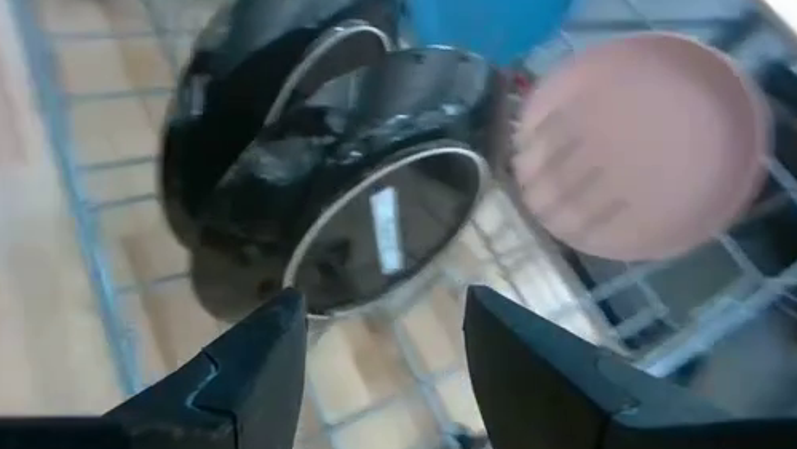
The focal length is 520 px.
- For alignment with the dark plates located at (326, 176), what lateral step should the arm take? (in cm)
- 2.3cm to the left
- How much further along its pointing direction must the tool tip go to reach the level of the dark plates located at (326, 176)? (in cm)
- roughly 12.9cm
